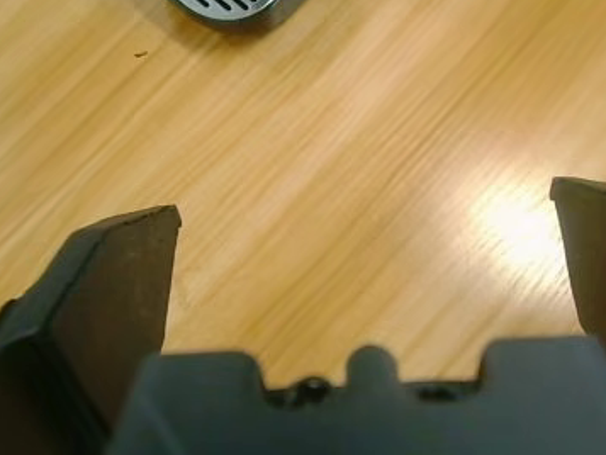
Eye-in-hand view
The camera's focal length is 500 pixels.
From the camera's viewpoint, is the spot at (84, 284) closer in than the spot at (272, 379)? Return a boolean.
True
Estimate depth: the spot at (11, 264). (Unit: centimeters) Digits only.
27
Give me the range from the camera to the spot at (437, 128). (Unit: centimeters) Digits only.
27
How far apart are the spot at (437, 128) and the spot at (102, 75) in real space, point to point? (Unit: centimeters) Digits only.
18
Say the depth of the spot at (435, 257). (Unit: centimeters) Digits only.
26
What depth would a depth sensor at the camera report for the spot at (455, 19)? (Unit: centimeters) Digits only.
28
